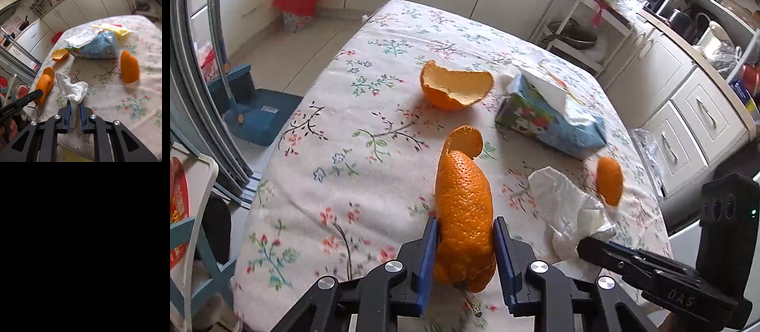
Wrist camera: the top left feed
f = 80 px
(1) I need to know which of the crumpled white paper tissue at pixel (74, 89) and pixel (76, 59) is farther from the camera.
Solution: Pixel (76, 59)
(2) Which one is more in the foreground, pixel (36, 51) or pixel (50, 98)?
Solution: Pixel (50, 98)
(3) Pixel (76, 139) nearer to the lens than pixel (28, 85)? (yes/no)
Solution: Yes
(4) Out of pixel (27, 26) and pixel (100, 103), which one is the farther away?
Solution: Pixel (27, 26)
